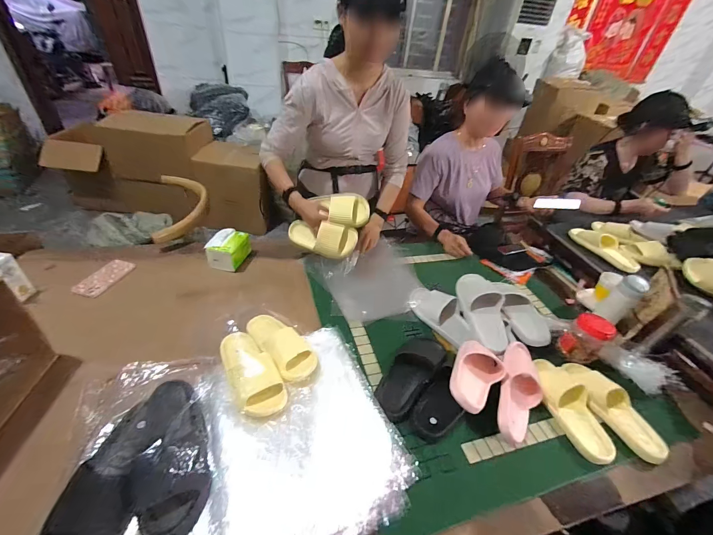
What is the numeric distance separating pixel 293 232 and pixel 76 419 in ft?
2.385

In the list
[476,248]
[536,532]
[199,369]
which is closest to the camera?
[536,532]

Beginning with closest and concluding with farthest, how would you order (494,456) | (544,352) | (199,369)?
(494,456), (199,369), (544,352)

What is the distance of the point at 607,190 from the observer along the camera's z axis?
1.715 metres

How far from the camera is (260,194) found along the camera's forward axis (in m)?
2.502

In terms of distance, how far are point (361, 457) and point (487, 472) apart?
0.913ft

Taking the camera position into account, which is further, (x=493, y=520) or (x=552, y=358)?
(x=552, y=358)

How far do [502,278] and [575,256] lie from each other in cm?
36.0

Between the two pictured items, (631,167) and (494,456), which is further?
(631,167)

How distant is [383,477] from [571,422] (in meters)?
0.497

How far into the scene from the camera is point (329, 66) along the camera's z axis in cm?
92.6

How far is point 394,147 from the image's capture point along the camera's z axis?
1.125 meters

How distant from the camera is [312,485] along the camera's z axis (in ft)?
1.889

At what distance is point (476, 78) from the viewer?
47.99 inches

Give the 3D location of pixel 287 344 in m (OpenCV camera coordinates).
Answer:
(-0.169, 0.189, 0.760)

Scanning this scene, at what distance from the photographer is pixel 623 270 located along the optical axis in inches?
47.19

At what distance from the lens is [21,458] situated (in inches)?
22.90

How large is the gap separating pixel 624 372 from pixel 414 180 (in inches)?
39.04

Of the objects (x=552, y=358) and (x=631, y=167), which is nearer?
(x=552, y=358)

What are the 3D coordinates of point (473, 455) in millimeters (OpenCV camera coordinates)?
(253, 405, 669)

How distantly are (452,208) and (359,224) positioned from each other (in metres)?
0.618

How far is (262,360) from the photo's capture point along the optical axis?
2.355 feet

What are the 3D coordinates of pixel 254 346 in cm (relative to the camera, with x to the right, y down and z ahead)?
(-25.2, 19.6, 76.9)
